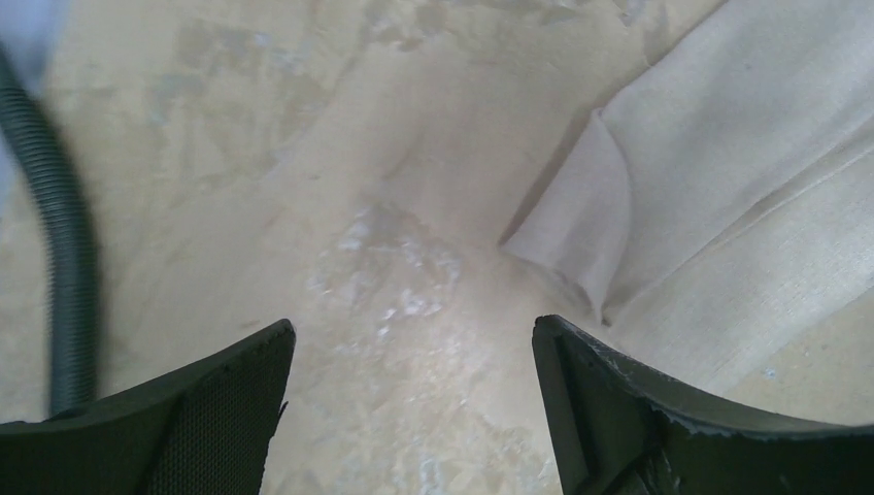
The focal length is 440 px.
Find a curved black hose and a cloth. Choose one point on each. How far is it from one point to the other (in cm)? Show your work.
Curved black hose: at (28, 133), depth ≈ 26.4 cm
Cloth: at (699, 219), depth ≈ 24.4 cm
Gap across the image ≈ 39.5 cm
Depth gap = 26.4 - 24.4 = 2.0 cm
Distance = √(gap across the image² + depth gap²) = √(39.5² + 2.0²) = 39.6 cm
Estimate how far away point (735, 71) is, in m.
0.23
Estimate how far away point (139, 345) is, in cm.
29.4
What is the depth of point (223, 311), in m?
0.28
